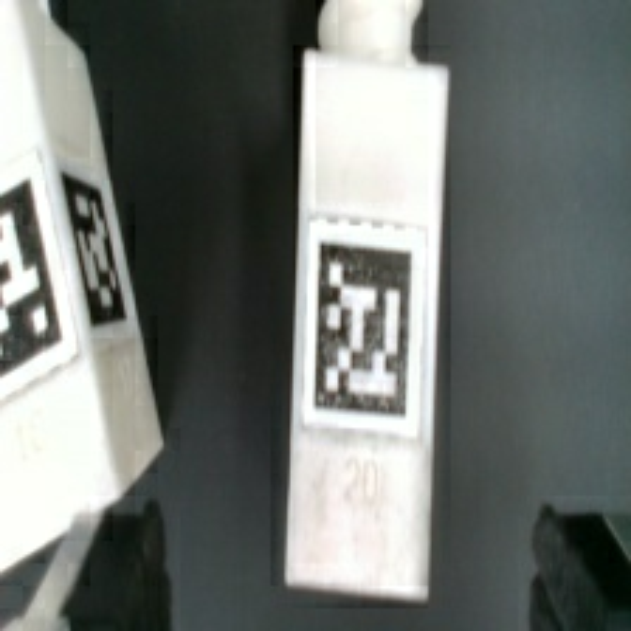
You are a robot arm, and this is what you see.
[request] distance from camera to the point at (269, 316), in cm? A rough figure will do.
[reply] about 12 cm
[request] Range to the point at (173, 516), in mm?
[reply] about 121 mm
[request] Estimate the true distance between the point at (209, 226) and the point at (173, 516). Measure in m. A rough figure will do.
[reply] about 0.05 m
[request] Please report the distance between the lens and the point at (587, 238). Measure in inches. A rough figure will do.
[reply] about 5 in
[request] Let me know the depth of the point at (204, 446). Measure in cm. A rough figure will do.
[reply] about 12 cm
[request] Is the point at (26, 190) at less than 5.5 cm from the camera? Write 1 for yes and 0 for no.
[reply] 0
